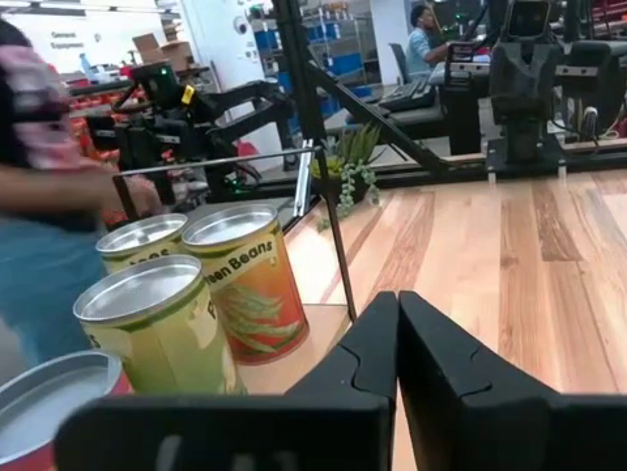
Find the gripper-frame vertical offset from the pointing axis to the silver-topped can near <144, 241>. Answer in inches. down by 2.1
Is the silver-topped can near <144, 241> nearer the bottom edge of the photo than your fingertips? no
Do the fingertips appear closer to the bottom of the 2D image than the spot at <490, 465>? no
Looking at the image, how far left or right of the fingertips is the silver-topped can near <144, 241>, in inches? left by 6.4
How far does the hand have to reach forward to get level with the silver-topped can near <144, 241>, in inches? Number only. 7.4
